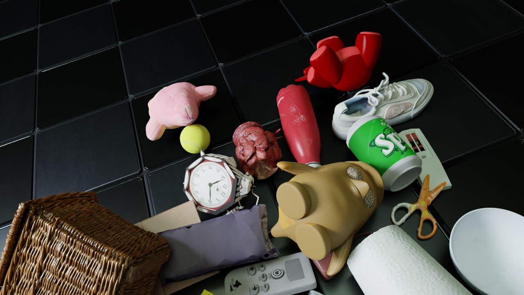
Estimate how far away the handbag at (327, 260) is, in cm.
65.5
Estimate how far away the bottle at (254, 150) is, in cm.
77.2
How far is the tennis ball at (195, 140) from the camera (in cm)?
82.4
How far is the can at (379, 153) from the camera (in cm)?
72.0
